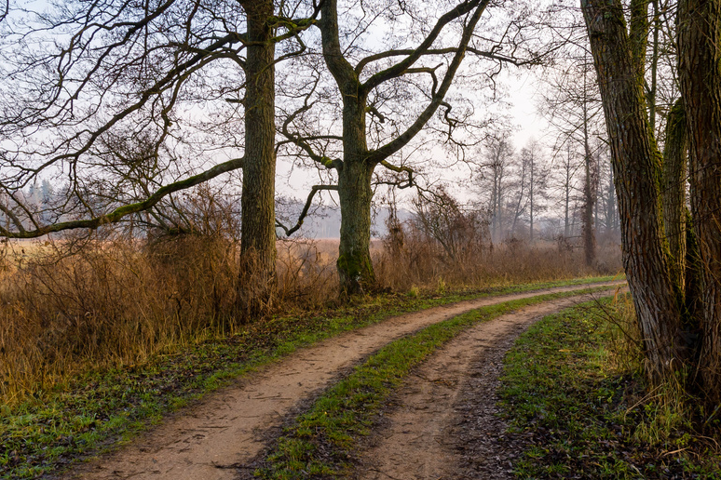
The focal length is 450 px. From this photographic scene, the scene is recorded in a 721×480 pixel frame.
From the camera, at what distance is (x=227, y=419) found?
5.43m

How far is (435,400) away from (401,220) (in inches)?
457

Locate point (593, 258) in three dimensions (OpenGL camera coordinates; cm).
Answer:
(1421, -112, -2696)

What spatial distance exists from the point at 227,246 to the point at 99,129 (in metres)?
3.69

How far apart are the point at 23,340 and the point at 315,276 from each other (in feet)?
21.8

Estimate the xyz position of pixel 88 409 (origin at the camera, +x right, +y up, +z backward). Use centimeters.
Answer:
(-333, -210, -567)

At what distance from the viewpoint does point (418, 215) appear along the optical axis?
57.3 feet

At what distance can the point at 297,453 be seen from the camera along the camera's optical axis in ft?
14.5

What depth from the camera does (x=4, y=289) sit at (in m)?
8.29

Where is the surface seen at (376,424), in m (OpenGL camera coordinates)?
(0.20, -2.16, -5.24)

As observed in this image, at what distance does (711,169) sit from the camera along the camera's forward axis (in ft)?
14.8

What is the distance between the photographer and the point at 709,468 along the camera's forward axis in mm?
3960

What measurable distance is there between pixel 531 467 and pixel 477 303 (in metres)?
8.94

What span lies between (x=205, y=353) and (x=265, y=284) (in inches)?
113

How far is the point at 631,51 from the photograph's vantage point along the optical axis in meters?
5.37

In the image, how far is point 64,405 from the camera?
5845mm

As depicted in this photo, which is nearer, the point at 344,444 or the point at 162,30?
the point at 344,444

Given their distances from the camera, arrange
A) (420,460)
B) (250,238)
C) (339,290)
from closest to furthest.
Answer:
(420,460)
(250,238)
(339,290)

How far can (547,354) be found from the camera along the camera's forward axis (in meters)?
7.62

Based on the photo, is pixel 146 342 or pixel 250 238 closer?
pixel 146 342

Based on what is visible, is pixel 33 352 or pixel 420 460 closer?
pixel 420 460

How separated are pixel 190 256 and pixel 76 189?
2.77m

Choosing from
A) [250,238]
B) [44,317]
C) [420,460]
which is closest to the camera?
[420,460]
